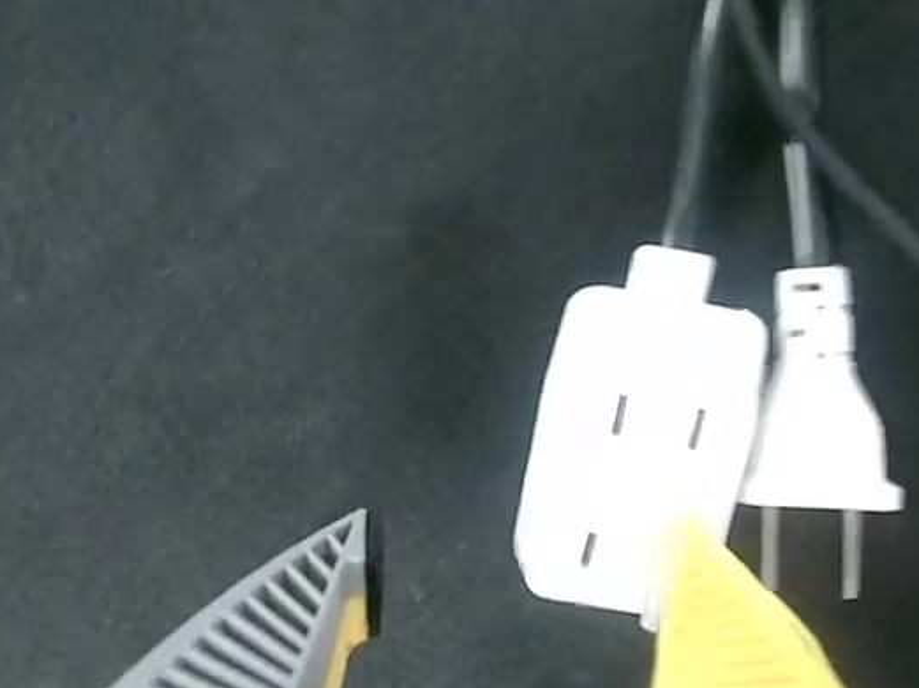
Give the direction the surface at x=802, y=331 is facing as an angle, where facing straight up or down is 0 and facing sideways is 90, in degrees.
~11 deg
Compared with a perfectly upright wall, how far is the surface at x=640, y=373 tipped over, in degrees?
~78 deg
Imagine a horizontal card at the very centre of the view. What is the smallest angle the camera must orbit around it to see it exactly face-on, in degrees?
~6 deg
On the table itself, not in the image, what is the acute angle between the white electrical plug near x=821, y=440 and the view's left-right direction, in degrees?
~89 deg
